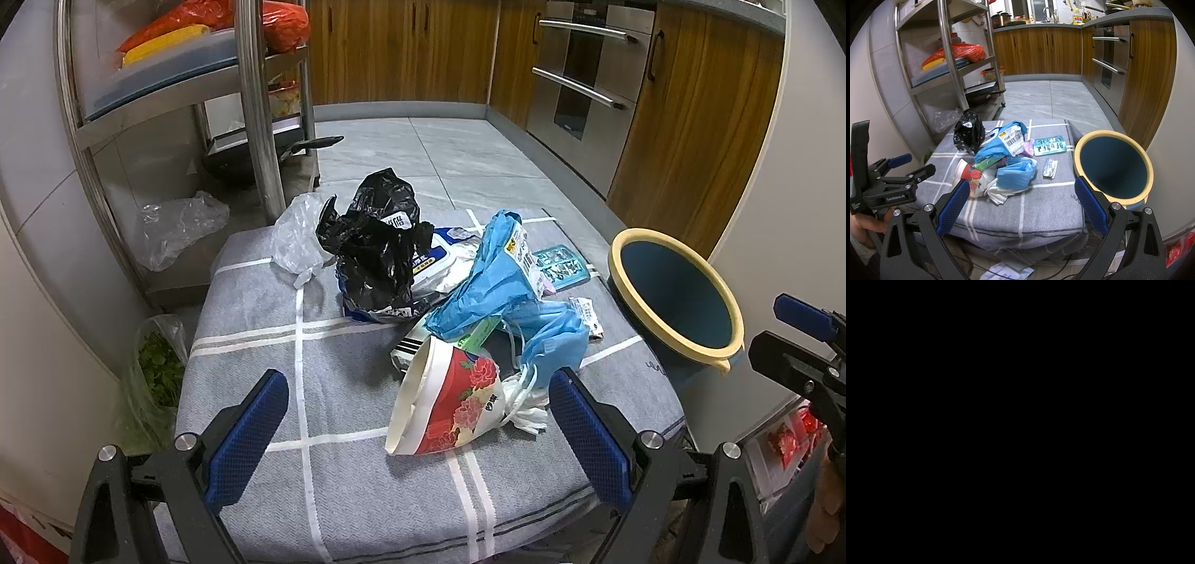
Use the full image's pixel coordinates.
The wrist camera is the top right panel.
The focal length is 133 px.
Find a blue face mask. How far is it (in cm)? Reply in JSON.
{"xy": [1016, 176], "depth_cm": 27.7}
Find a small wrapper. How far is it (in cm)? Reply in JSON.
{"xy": [1050, 169], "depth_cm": 32.5}
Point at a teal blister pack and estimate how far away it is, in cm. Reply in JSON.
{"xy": [1049, 145], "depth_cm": 39.3}
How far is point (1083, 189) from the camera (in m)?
0.094
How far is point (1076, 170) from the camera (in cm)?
29.3
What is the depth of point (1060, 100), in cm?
113.8
